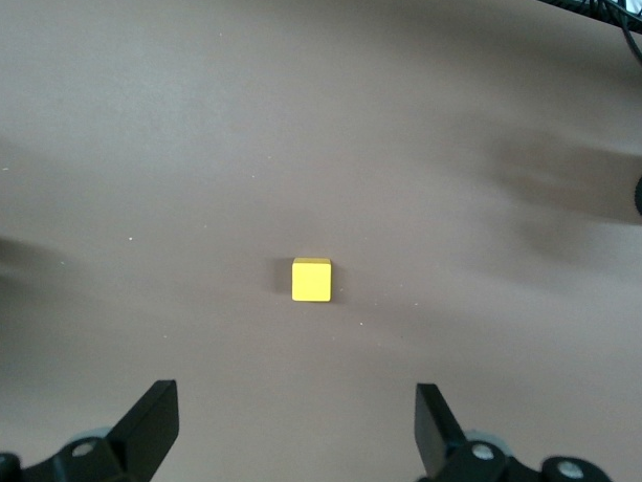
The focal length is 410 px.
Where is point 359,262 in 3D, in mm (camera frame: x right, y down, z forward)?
(55, 30, 573)

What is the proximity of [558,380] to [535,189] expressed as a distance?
0.953 feet

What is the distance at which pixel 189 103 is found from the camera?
0.547 meters

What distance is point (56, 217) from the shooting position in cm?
56.2

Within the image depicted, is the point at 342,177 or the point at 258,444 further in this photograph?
the point at 258,444

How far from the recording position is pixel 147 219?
1.849ft

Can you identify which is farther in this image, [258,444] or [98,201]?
[258,444]

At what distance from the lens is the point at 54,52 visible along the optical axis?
538 mm

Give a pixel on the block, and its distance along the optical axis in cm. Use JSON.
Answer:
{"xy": [312, 281], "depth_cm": 52.4}

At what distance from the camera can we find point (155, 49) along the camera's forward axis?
539 mm

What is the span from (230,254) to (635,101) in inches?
23.68

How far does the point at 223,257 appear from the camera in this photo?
57.0cm

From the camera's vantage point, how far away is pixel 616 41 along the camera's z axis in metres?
0.545

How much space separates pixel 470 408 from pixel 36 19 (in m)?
0.807

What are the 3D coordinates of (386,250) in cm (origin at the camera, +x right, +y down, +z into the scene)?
(9.3, 1.4, 57.2)

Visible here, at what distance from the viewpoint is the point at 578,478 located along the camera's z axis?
90mm

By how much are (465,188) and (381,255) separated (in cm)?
15.0
